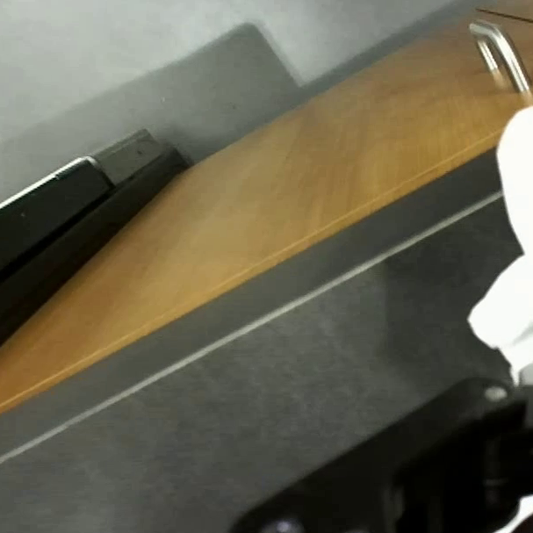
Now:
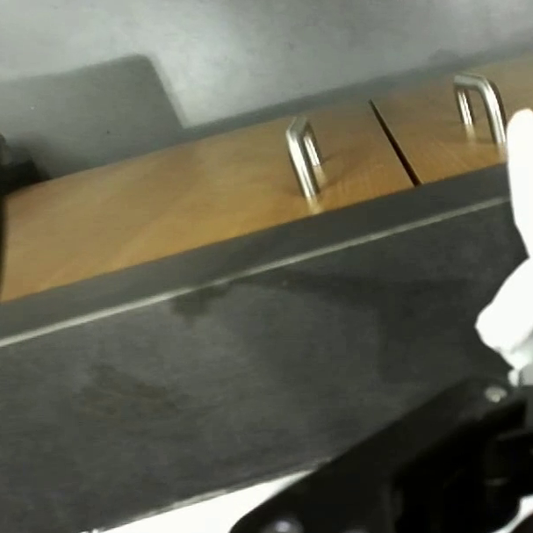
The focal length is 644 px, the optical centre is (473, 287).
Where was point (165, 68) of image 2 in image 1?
[271, 31]
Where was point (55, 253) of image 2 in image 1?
[290, 202]
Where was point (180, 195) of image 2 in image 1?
[365, 132]
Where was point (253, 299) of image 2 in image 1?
out of view
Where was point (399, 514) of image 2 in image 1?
on the gripper
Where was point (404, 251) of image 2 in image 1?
out of view
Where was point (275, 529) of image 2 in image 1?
on the gripper
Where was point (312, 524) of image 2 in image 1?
on the gripper
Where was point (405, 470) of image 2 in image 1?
on the gripper
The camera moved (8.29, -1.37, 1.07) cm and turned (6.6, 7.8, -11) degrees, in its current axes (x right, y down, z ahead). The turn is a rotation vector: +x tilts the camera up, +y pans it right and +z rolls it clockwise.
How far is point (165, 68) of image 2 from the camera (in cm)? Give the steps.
Match in image 1: (271, 31)
Lens distortion: small
With the camera's turn undone = (271, 31) rotated by (-6.6, -7.8, 11) degrees = (228, 62)
Disparity in x = 228 - 165 = 63 px
Pixels from centre = 228 - 473 = -245 px
Depth = (focal length * move right - pixels from centre * move ahead) / disparity = (644 * 8.29 - (-245) * 1.07) / 63 = (5338.76 - (-262.15)) / 63 = 5600.91 / 63 = 88.9 cm
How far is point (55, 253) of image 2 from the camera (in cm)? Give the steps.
Match in image 1: (290, 202)
Lens distortion: small
With the camera's turn undone = (290, 202) rotated by (-6.6, -7.8, 11) degrees = (208, 231)
Disparity in x = 208 - 55 = 153 px
Pixels from centre = 208 - 473 = -265 px
Depth = (focal length * move right - pixels from centre * move ahead) / disparity = (644 * 8.29 - (-265) * 1.07) / 153 = (5338.76 - (-283.55)) / 153 = 5622.31 / 153 = 36.7 cm
